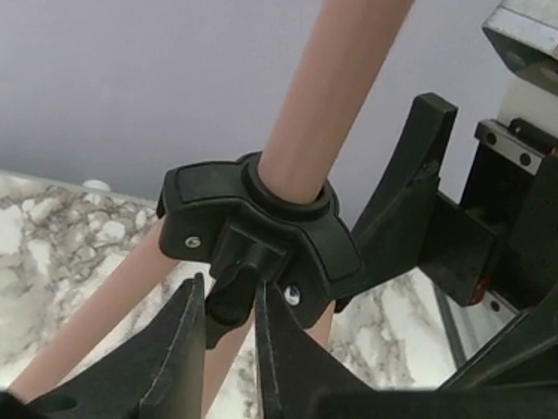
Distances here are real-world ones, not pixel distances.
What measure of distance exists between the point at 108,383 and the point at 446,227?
9.69 inches

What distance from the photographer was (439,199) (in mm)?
302

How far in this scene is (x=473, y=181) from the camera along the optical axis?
0.969 ft

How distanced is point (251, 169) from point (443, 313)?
0.494 m

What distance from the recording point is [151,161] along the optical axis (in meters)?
0.611

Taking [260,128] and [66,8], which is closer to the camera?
[66,8]

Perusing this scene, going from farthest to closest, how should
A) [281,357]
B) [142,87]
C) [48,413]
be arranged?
1. [142,87]
2. [281,357]
3. [48,413]

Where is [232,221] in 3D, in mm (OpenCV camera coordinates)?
(-13, 3, 164)

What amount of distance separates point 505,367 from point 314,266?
0.371 ft

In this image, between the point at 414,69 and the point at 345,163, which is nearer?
the point at 414,69

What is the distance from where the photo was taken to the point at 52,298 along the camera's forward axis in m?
0.470

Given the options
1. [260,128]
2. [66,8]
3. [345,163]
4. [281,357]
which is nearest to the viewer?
[281,357]

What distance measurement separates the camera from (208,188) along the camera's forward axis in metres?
0.166

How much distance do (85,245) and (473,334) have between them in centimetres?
39.6

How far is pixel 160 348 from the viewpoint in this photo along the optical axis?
0.319 feet

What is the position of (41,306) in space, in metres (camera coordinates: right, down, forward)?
(-0.192, 0.078, 0.462)

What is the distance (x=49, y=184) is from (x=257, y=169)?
1.474 feet

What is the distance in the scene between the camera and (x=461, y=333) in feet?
1.973

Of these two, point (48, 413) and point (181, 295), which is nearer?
point (48, 413)

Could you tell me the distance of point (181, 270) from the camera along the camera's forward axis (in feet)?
1.762

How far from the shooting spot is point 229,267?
0.545 feet

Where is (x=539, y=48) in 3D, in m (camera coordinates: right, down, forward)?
(0.096, -0.059, 0.218)

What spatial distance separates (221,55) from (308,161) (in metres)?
0.405
